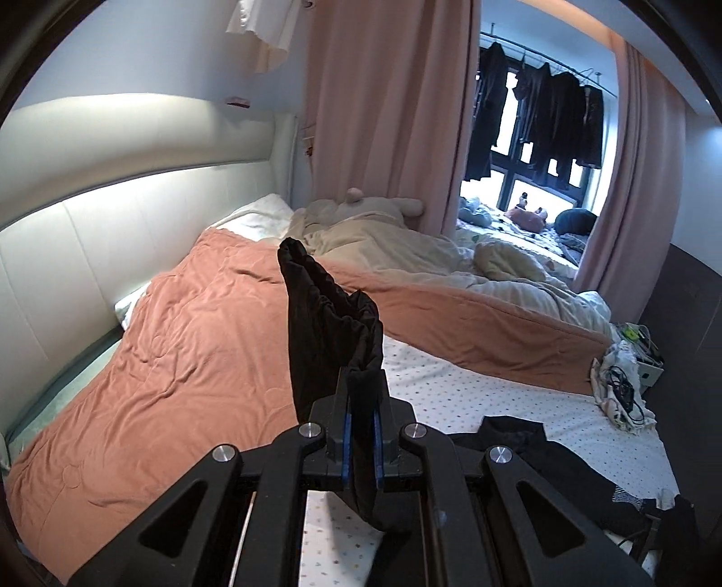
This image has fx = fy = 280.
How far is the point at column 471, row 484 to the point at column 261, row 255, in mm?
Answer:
805 millimetres or so.
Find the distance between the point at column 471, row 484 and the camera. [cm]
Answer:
Roughly 6.1 centimetres.
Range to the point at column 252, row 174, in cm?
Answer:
I'd say 108.1 centimetres.
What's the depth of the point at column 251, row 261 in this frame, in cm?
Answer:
Its depth is about 75.5 centimetres.
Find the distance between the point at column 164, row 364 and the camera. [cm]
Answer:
49.8 centimetres.
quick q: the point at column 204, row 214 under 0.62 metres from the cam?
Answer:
no
